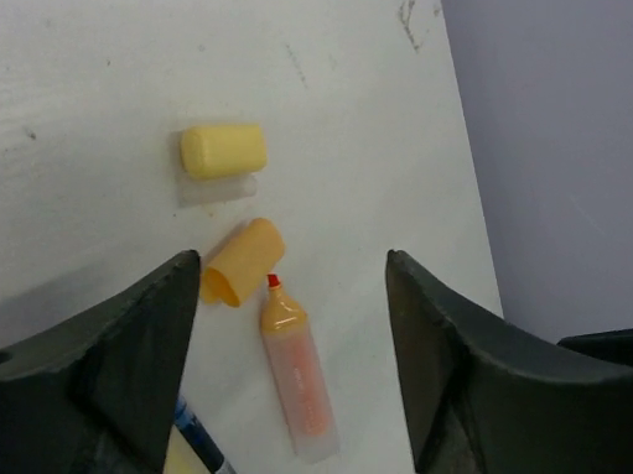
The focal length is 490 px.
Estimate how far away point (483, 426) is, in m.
0.070
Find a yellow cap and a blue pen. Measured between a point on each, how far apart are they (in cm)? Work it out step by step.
Yellow cap: pixel (237, 270), depth ≈ 21.2 cm
Blue pen: pixel (187, 423), depth ≈ 19.5 cm
Offset in the image plane ≈ 6.2 cm
Depth offset = 21.2 - 19.5 = 1.7 cm
Total distance = √(offset in the image plane² + depth offset²) = √(6.2² + 1.7²) = 6.4 cm
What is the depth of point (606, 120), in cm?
48.6
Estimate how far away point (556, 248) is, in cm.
54.9
